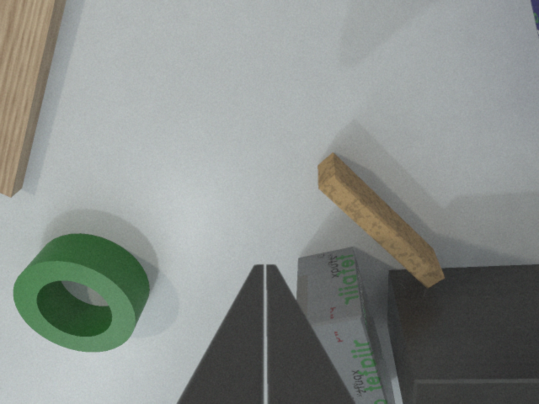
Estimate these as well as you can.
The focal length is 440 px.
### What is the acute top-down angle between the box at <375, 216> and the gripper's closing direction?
43°

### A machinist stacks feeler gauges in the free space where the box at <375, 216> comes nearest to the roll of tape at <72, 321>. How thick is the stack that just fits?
90 millimeters

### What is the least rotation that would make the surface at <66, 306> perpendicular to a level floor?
0°

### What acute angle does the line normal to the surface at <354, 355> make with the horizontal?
90°

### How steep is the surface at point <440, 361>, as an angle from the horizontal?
90°

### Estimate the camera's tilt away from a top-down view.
31°

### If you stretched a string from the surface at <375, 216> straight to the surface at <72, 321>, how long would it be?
142 millimeters

